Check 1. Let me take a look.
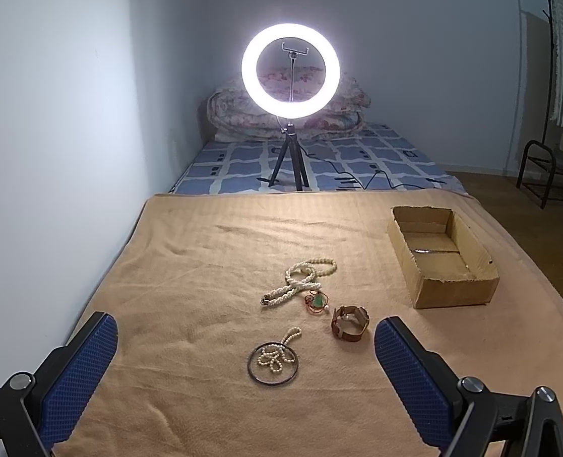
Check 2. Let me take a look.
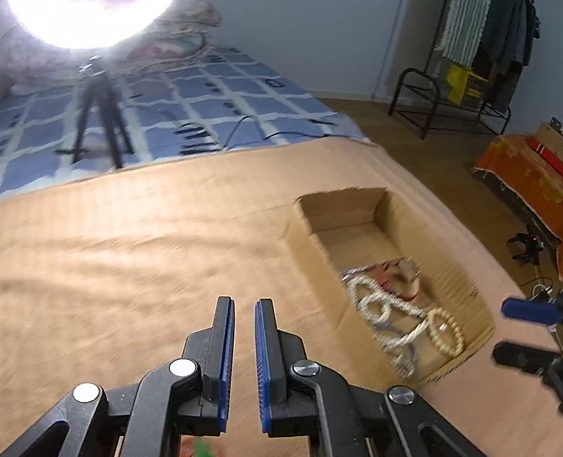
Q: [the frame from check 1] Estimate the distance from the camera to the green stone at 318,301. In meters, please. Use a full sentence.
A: Relative to the camera, the green stone at 318,301 sits at a depth of 0.510 m.
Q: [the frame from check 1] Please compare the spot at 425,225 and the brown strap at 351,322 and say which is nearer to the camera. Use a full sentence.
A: Of the spot at 425,225 and the brown strap at 351,322, the camera is closer to the brown strap at 351,322.
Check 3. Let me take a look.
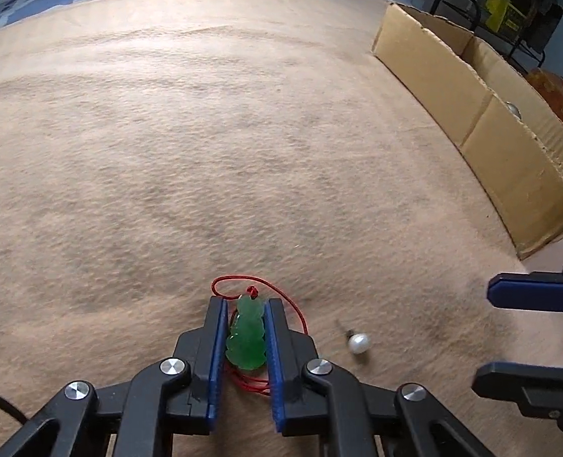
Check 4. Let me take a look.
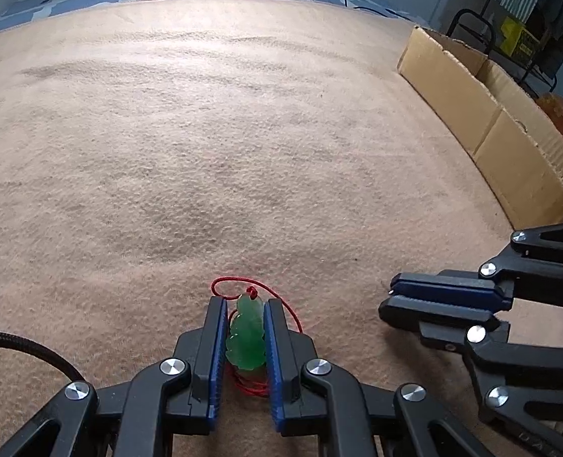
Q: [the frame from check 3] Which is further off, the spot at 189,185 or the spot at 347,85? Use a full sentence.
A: Out of the spot at 189,185 and the spot at 347,85, the one further from the camera is the spot at 347,85.
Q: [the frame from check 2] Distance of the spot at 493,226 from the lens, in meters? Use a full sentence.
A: The distance from the camera to the spot at 493,226 is 1.222 m.
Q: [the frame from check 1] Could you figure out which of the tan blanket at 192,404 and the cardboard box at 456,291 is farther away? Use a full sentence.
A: Of the tan blanket at 192,404 and the cardboard box at 456,291, the one with the larger depth is the cardboard box.
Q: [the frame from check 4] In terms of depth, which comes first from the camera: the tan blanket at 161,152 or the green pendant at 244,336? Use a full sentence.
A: Between the tan blanket at 161,152 and the green pendant at 244,336, the one that comes first in depth is the green pendant.
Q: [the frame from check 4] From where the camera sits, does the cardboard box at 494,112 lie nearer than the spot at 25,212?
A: No
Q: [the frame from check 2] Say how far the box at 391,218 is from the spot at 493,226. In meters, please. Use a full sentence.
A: The box at 391,218 and the spot at 493,226 are 1.147 m apart.
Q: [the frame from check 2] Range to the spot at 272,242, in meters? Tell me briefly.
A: The camera depth at the spot at 272,242 is 0.407 m.
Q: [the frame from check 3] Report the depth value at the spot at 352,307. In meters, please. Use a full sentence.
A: The spot at 352,307 lies at roughly 0.135 m from the camera.
